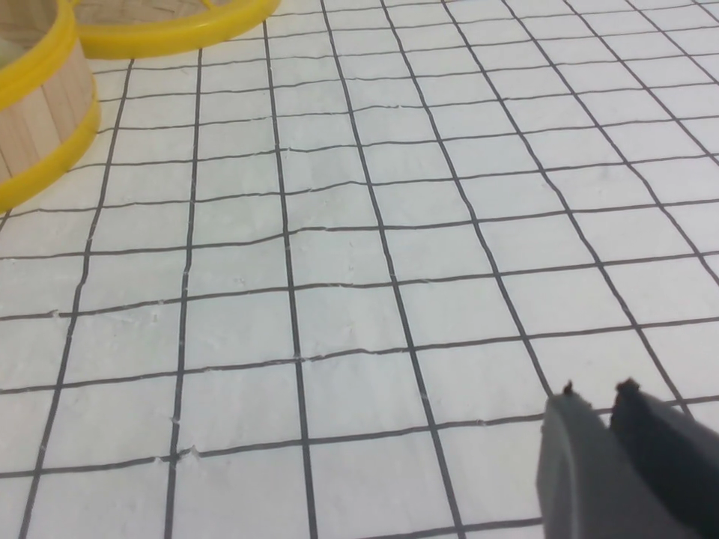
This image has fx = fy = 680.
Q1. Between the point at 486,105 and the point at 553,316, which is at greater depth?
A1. It would be the point at 486,105.

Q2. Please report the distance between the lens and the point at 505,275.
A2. That's 31.6 centimeters.

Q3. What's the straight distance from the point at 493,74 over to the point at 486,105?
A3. roughly 4.0 centimeters

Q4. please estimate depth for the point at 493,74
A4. 45.6 centimeters, roughly.

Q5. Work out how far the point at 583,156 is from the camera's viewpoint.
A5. It's about 38.7 centimeters away.

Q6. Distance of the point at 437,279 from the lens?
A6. Roughly 31.4 centimeters from the viewpoint.

